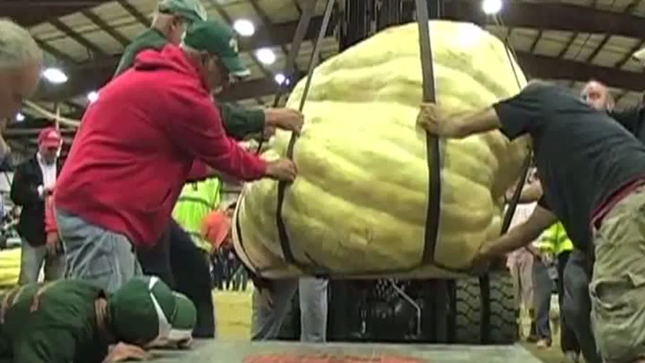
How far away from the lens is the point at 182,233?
396 cm

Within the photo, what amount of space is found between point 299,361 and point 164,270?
3.30 ft

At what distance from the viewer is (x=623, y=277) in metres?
2.91

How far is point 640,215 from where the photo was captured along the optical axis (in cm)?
288

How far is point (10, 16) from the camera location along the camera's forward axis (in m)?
14.0

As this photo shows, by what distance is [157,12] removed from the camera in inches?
147

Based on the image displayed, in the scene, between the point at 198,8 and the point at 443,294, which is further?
the point at 443,294

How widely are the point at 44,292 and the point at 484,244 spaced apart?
4.00 feet

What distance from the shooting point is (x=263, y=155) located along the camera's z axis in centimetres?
328

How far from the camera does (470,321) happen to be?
4.38 metres

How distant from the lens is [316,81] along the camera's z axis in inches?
127

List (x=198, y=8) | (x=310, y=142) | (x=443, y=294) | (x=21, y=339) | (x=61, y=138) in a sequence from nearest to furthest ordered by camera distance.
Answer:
(x=21, y=339)
(x=310, y=142)
(x=198, y=8)
(x=443, y=294)
(x=61, y=138)

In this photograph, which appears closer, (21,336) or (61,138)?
(21,336)

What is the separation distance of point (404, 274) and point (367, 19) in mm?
1911

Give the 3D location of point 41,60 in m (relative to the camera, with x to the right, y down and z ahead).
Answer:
(-0.66, -0.29, 2.49)

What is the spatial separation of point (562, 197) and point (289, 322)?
2.19 metres

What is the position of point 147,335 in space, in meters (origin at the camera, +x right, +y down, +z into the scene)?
(-0.46, 0.40, 2.76)

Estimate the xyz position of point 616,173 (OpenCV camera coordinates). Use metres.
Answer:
(0.84, -0.02, 2.99)

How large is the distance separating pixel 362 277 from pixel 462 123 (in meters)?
0.64

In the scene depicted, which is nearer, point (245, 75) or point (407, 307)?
point (245, 75)

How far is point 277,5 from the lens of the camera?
1616cm

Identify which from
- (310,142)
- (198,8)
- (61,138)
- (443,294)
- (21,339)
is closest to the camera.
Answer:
(21,339)

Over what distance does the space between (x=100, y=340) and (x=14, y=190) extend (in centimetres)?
467
